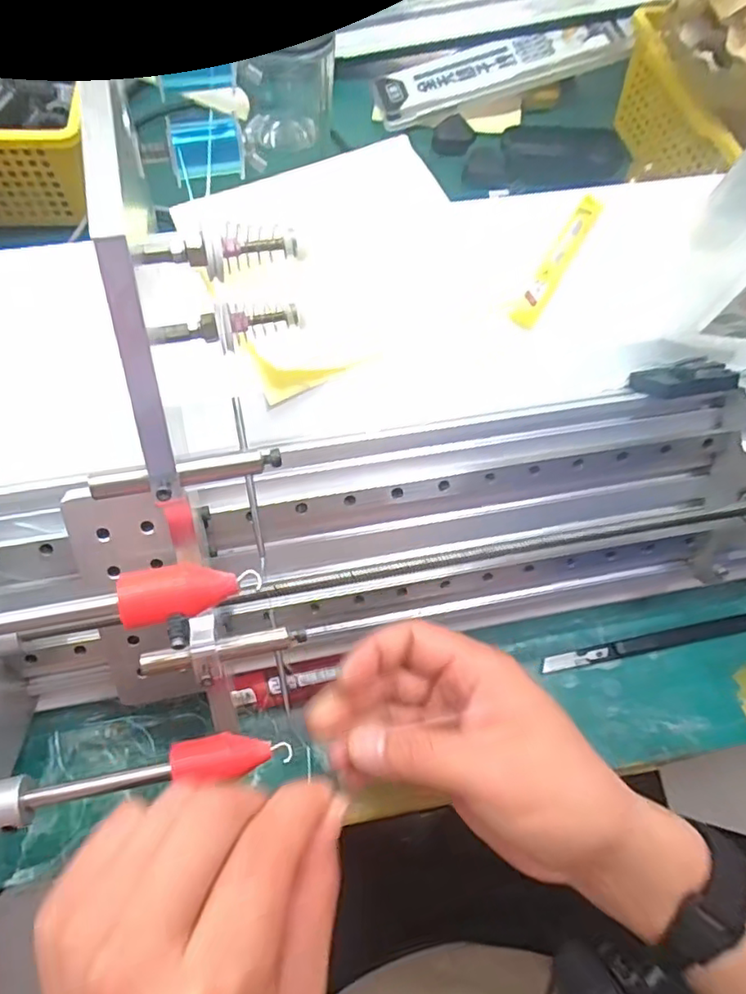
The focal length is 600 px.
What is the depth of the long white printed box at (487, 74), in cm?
58.8
